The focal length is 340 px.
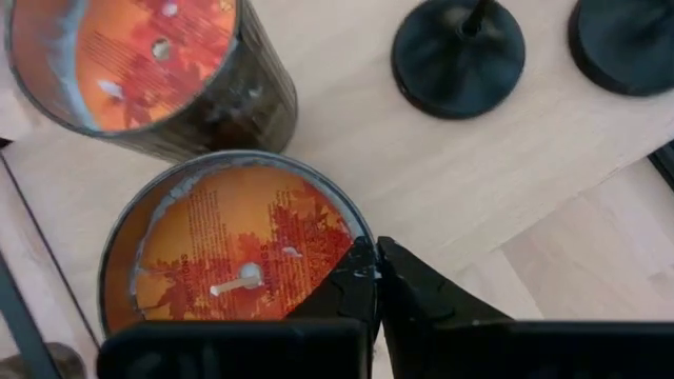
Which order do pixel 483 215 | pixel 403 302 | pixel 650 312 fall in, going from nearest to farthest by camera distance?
pixel 403 302 → pixel 483 215 → pixel 650 312

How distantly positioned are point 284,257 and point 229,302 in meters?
0.03

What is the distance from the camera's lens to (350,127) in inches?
7.34

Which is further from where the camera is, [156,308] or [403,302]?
[156,308]

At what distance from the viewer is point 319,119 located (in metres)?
0.19

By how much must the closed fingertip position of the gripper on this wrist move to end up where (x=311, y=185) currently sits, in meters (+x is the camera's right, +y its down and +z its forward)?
(-0.020, -0.021, 0.007)

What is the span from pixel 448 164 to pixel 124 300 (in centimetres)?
15.6

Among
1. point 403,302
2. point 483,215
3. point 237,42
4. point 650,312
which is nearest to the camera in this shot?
point 403,302

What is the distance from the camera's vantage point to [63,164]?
0.20m

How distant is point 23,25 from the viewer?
0.11 metres

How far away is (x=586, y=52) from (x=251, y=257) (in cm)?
19.3

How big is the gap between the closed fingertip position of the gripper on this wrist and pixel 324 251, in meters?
0.02

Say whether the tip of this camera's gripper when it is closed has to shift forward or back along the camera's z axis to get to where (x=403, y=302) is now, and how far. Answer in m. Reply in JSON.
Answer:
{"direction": "back", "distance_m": 0.038}

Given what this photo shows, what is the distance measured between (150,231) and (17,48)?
0.07m

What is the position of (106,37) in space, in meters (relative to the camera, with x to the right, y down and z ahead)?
(-0.084, -0.056, 0.122)

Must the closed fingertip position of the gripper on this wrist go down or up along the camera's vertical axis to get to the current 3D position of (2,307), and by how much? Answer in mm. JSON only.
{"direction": "down", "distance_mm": 34}

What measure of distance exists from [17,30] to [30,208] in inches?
5.19

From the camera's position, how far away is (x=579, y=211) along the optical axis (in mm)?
314

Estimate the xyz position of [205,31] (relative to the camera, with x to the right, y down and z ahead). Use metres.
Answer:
(-0.046, -0.056, 0.116)

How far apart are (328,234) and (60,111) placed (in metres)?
0.09

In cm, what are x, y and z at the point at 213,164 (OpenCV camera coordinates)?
(-4.3, -0.9, 11.7)

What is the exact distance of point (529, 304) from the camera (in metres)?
0.31

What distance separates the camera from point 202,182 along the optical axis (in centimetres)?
11.9

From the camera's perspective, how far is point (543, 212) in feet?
0.58

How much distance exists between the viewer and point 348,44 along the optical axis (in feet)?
0.63

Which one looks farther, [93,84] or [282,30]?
[282,30]

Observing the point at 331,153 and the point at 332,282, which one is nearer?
the point at 332,282
